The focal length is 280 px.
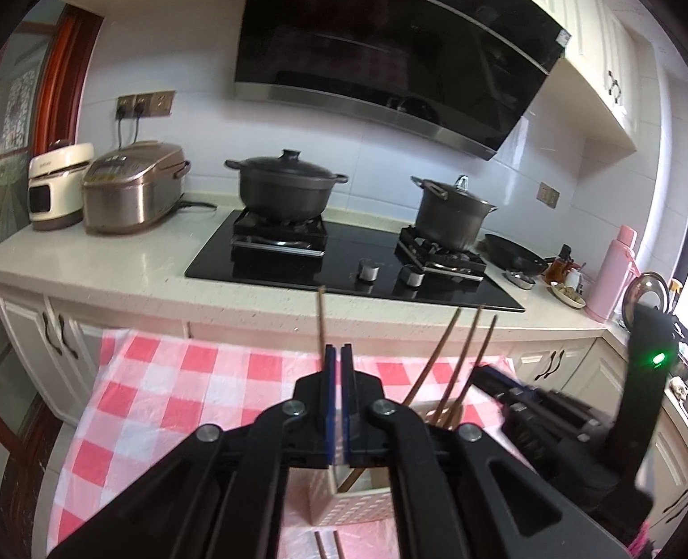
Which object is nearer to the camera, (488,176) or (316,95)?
(316,95)

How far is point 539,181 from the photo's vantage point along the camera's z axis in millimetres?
1029

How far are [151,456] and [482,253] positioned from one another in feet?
3.939

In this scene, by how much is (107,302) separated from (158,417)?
23.0 cm

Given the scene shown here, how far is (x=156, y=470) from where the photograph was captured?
1.71 inches

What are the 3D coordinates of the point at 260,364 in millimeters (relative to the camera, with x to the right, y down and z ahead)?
(-139, 142, 433)

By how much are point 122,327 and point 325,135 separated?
2.664 ft

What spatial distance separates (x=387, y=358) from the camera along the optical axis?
0.513 meters

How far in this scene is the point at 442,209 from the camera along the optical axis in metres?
0.673

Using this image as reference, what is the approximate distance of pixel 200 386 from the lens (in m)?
0.356

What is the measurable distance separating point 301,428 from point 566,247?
1.271 m

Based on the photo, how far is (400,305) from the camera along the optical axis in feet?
1.689

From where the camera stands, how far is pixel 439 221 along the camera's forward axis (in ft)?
2.251

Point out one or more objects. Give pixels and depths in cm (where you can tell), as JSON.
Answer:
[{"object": "red-and-white checked cloth", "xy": [184, 384], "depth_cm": 34.8}, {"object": "cream slotted utensil holder", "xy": [363, 506], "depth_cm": 17.8}, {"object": "single brown chopstick", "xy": [322, 317]}]

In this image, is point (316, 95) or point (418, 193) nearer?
point (316, 95)

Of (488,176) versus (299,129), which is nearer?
(299,129)

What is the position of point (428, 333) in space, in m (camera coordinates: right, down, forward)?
(0.156, 0.099, 0.487)

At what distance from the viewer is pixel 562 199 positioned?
1.093 metres
